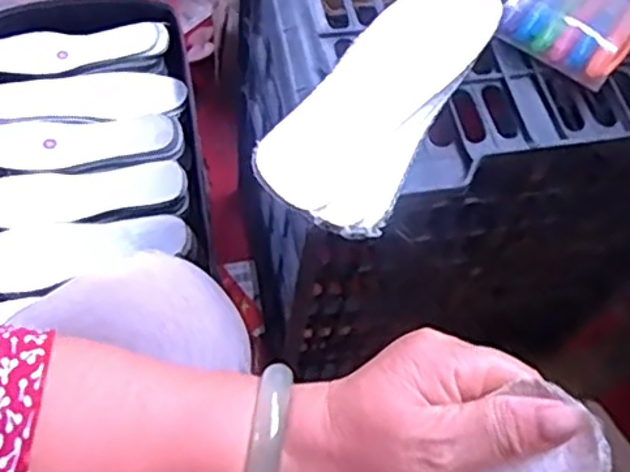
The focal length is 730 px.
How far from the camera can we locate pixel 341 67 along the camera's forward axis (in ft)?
1.517

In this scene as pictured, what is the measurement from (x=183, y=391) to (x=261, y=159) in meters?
0.136

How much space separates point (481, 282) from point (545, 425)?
37.9cm

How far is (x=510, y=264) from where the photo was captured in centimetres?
65.3

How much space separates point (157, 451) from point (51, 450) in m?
0.045

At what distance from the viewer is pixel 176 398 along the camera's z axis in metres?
0.331

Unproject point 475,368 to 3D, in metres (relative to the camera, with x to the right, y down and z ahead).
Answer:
(0.064, 0.052, 0.319)

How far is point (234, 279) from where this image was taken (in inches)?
35.98

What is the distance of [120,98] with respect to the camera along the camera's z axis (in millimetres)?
840

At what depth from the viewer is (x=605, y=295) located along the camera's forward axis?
76.6cm

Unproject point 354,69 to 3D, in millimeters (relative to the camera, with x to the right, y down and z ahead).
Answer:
(25, -107, 462)

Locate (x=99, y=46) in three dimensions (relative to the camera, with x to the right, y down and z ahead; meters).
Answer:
(-0.272, -0.238, 0.874)

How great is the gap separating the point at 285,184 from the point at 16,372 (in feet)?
0.556

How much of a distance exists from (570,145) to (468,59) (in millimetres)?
83

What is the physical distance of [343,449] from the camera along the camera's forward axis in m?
0.310

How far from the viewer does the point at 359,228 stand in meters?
0.422

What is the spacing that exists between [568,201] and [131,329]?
0.341 metres

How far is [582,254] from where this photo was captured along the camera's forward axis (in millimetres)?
683
